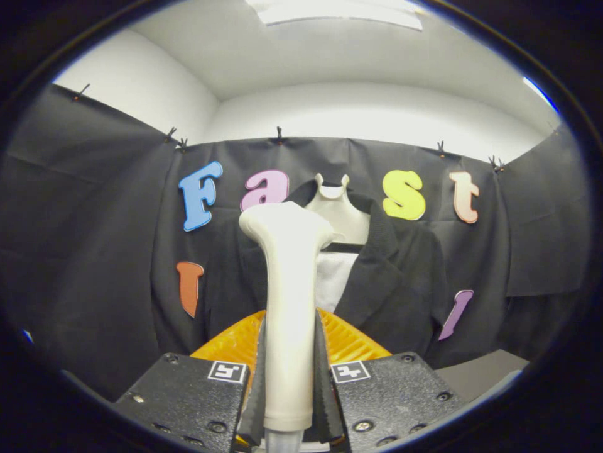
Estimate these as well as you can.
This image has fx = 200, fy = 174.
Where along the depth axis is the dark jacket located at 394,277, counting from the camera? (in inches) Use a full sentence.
Looking through the camera, the dark jacket located at 394,277 is about 10.5 inches away.

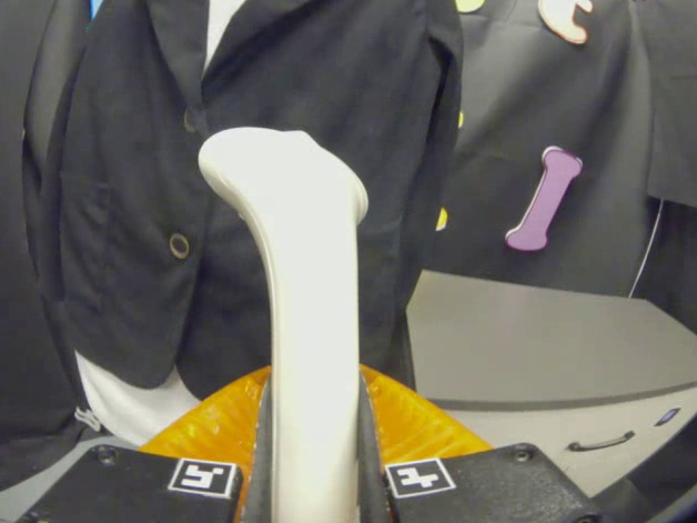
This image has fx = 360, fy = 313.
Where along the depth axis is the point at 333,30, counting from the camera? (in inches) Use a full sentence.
Looking through the camera, the point at 333,30 is about 10.3 inches away.

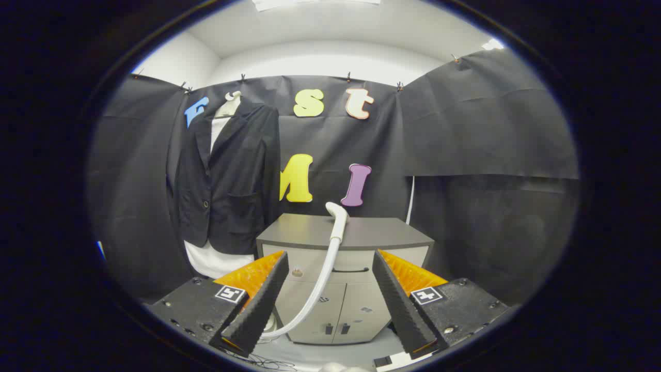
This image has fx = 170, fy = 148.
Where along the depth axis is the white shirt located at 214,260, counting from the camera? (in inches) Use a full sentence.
Looking through the camera, the white shirt located at 214,260 is about 17.9 inches away.

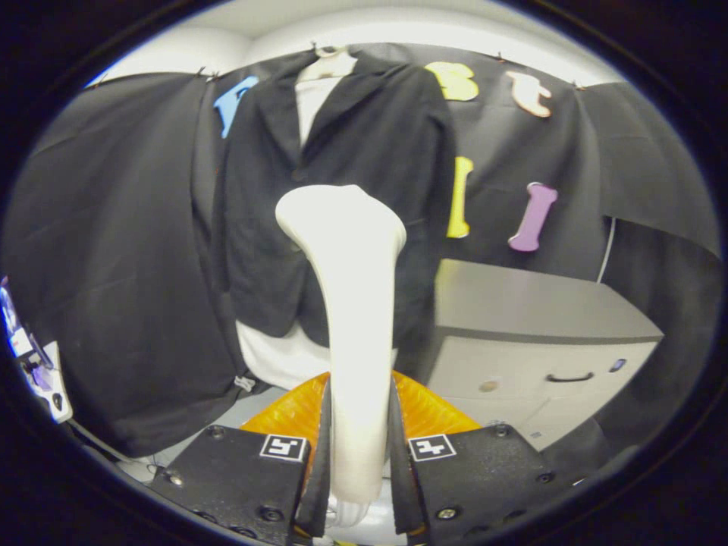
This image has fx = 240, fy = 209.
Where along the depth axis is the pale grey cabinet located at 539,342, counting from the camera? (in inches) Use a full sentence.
Looking through the camera, the pale grey cabinet located at 539,342 is about 10.9 inches away.

